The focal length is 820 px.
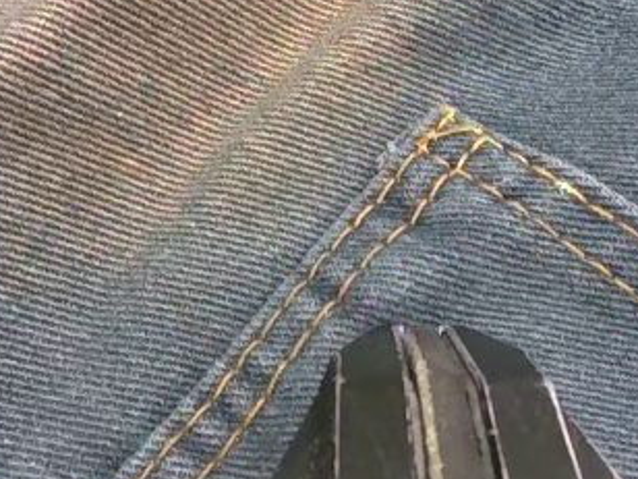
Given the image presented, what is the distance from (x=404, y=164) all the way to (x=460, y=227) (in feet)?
0.036

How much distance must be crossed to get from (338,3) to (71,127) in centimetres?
4.0

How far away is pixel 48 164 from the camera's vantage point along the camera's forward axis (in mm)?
105

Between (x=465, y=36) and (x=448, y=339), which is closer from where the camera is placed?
(x=448, y=339)

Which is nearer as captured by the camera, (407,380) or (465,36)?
(407,380)

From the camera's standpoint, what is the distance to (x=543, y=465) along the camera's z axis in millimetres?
64

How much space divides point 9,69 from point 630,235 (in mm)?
79

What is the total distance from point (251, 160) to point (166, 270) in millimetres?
18

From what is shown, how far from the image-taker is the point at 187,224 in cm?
10.5

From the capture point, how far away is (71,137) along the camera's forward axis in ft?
0.347

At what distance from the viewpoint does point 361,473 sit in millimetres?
64

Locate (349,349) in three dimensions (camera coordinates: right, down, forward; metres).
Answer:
(0.003, 0.011, 0.080)

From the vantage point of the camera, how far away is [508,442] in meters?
0.066

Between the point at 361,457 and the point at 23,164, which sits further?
the point at 23,164

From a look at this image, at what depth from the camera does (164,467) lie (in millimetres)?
93

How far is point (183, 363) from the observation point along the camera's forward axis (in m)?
0.099

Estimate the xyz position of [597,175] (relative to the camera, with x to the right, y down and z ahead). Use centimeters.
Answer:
(3.6, -0.8, 10.2)

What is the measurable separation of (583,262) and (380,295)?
26 mm

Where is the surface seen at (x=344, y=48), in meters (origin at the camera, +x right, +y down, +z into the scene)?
(0.004, -0.026, 0.113)

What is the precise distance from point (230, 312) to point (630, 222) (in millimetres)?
51

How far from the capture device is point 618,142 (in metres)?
0.104
